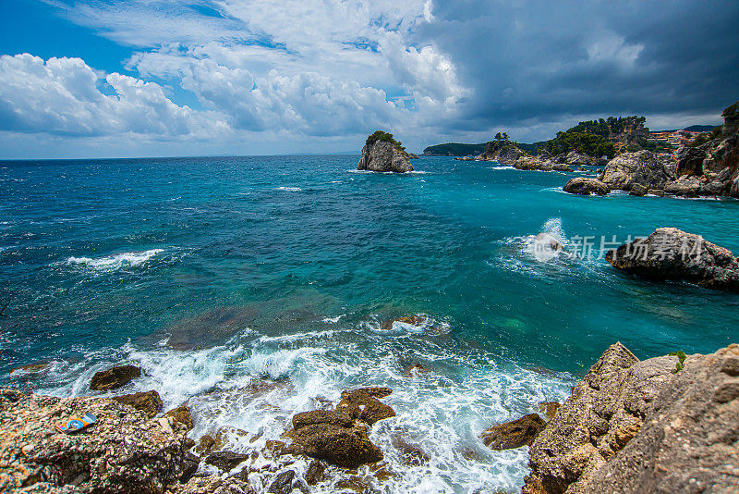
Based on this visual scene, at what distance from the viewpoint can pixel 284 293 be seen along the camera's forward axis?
22.4 meters

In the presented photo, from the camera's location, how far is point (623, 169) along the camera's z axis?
71125mm

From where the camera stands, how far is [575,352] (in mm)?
15820

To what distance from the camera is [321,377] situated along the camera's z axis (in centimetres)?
1412

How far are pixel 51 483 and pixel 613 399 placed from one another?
12.8 m

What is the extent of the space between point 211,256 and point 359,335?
19.2m

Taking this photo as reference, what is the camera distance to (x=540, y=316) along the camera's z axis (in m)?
19.0

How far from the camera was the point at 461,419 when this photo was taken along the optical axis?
38.8ft

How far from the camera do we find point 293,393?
13.2 m

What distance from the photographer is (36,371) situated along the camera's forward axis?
47.3 feet

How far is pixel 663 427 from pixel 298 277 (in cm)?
2248

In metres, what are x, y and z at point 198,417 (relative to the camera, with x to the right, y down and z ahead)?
(-6.38, 6.34, 11.90)

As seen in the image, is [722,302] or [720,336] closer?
[720,336]

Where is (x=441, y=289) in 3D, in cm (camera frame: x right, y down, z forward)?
(515, 302, 2298)

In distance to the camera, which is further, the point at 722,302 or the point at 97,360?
the point at 722,302

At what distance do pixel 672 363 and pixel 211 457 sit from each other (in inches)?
523

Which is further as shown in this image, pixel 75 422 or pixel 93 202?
pixel 93 202

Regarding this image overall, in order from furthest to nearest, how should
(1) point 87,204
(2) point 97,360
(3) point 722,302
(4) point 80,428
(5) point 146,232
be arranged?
(1) point 87,204 > (5) point 146,232 > (3) point 722,302 > (2) point 97,360 > (4) point 80,428

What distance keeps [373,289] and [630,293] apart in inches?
691

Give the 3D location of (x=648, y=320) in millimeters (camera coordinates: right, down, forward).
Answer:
(15993, 4217, 18359)

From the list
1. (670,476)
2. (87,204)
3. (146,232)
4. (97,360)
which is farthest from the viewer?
(87,204)

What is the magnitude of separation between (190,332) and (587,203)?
64.2 metres

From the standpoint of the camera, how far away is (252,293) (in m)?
22.4
